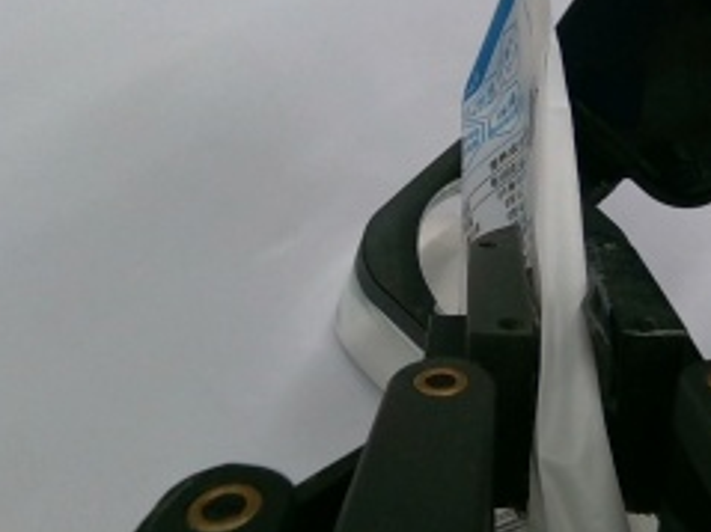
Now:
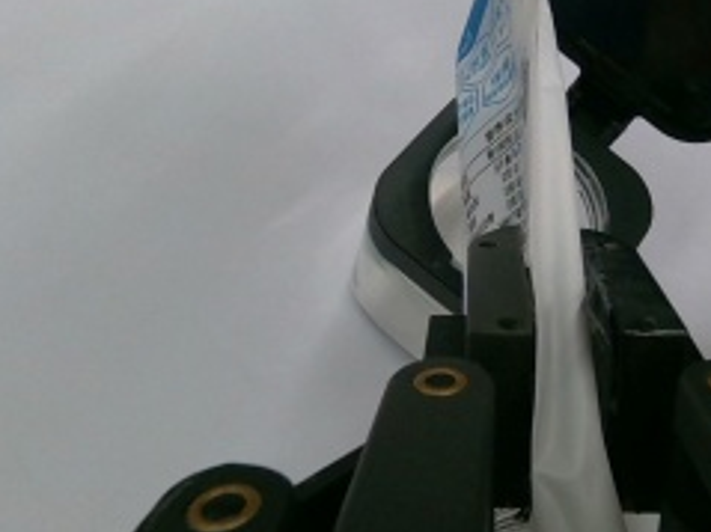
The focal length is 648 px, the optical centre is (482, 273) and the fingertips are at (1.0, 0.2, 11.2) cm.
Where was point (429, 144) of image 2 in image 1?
[422, 190]
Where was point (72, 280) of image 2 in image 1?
[56, 297]
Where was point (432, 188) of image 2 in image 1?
[422, 235]
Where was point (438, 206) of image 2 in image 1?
[427, 251]
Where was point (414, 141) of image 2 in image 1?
[409, 185]
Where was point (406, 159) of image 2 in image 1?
[398, 203]
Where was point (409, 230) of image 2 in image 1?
[394, 274]
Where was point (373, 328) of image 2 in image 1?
[353, 367]
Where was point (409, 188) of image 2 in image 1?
[398, 233]
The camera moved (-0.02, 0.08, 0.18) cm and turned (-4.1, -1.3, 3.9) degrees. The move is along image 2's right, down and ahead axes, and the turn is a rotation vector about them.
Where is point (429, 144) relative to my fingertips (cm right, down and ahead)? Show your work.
Match in image 1: (422, 190)
Lens distortion: small
Corrected for the turn = (422, 190) rotated by (4.1, 1.3, -3.9) degrees = (429, 146)
Parallax in y = 146 - 144 = 2 px, too small to triangulate
Depth ~ 19.3 cm
Right of the camera = (x - centre x) * depth / focal length = (429 - 482) * 19.3 / 648 = -1.6 cm
Down from the camera = (y - centre y) * depth / focal length = (144 - 273) * 19.3 / 648 = -3.8 cm
From the fingertips = (right, down, depth) - fingertips = (-1.6, -3.8, 19.3) - (1.0, 0.2, 11.2) = (-2.6, -4.0, 8.1) cm
Between the fingers? no
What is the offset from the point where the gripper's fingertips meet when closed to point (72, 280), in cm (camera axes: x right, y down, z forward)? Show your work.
Match in image 1: (56, 297)
Lens distortion: small
Corrected for the turn = (56, 297) rotated by (4.1, 1.3, -3.9) degrees = (78, 279)
Parallax in x = 78 - 72 = 6 px, too small to triangulate
Depth ~ 23.0 cm
Right of the camera ~ -14.7 cm
Down from the camera ~ 0.3 cm
From the fingertips = (right, down, depth) - fingertips = (-14.7, 0.3, 23.0) - (1.0, 0.2, 11.2) = (-15.7, 0.1, 11.8) cm
Between the fingers? no
